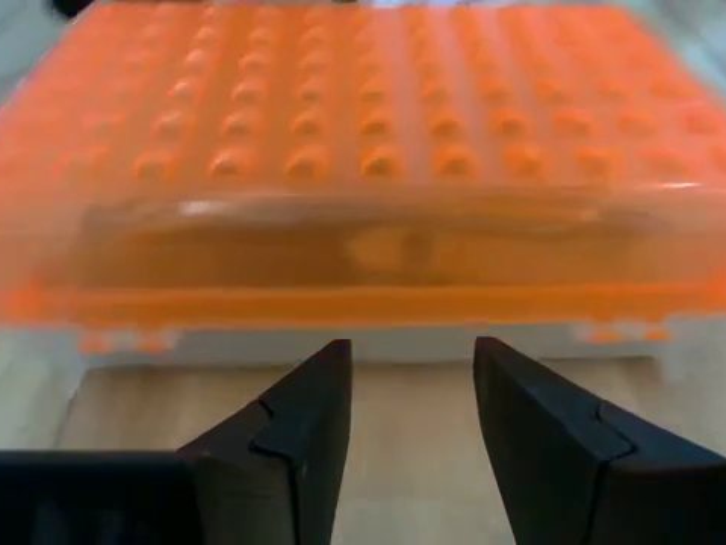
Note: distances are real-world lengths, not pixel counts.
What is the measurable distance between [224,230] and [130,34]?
0.096m

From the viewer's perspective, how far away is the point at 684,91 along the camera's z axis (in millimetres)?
135

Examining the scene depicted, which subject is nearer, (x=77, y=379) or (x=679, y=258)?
(x=679, y=258)

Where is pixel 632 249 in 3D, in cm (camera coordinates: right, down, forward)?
(5.9, -0.5, 10.6)

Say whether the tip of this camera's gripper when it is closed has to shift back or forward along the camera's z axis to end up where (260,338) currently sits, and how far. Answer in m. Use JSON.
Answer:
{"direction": "forward", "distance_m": 0.034}

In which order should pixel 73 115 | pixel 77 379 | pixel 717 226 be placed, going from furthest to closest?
pixel 77 379 > pixel 73 115 > pixel 717 226

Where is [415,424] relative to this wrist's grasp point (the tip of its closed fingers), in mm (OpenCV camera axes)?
(3, 24, 31)

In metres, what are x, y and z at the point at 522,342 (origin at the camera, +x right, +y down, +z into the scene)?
(0.049, 0.021, 0.148)

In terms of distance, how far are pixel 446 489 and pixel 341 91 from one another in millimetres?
110

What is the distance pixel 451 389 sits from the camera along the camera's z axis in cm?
14.8

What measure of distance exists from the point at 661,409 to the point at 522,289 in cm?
7.0

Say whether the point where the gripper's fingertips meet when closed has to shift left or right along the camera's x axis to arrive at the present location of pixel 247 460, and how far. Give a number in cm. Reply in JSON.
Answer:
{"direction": "left", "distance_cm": 2.5}

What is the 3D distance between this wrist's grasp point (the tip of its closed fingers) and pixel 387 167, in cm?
4.4

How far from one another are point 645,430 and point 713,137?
9.2cm

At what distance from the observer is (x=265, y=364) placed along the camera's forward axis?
0.504 ft

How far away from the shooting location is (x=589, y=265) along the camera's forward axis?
0.111m

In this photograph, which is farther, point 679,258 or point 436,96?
point 436,96

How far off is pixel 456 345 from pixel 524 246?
5.1 centimetres

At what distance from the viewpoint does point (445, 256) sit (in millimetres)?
111

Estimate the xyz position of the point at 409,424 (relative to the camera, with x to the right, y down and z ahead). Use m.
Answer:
(0.013, 0.044, 0.140)

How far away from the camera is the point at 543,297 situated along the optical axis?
11.6 centimetres

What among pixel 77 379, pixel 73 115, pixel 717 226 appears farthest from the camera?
pixel 77 379

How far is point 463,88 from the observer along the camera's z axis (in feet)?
0.435

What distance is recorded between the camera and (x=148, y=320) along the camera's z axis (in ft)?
0.382

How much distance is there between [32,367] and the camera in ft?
0.499

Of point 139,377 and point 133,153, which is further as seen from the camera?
point 139,377
